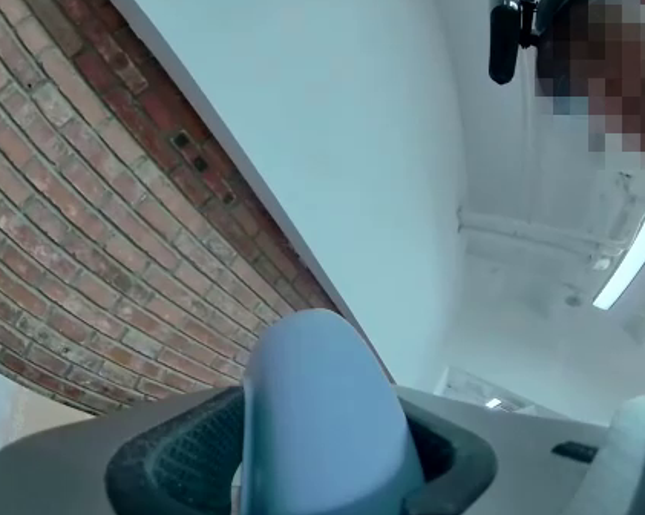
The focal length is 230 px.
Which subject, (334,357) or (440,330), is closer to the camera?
(334,357)

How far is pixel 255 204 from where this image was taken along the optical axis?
736 millimetres

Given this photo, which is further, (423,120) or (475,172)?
(475,172)

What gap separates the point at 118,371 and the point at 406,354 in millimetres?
1949

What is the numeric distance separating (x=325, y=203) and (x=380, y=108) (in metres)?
0.501

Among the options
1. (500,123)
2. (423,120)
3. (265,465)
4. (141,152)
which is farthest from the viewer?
(500,123)

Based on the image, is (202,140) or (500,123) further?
(500,123)

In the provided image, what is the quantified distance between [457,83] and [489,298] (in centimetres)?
245.5

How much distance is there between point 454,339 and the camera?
10.244 ft

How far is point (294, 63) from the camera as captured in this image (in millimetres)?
548

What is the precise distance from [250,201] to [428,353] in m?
2.591

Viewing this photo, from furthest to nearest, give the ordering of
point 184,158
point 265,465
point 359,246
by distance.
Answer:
point 359,246 → point 184,158 → point 265,465

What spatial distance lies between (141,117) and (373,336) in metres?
1.348

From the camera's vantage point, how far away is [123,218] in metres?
0.464

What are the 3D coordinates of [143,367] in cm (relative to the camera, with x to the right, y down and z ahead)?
(-54.8, 33.0, 54.5)

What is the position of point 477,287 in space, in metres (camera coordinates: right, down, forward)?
(1.986, 0.352, 2.675)

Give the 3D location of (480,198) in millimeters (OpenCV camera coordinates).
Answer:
(1538, -594, 2030)

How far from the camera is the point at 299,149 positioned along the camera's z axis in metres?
0.630

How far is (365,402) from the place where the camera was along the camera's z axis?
8.6cm

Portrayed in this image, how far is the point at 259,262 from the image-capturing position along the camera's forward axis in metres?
0.798

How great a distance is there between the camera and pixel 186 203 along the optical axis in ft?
1.892

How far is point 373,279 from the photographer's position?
3.562 feet

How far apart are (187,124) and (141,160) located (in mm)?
157
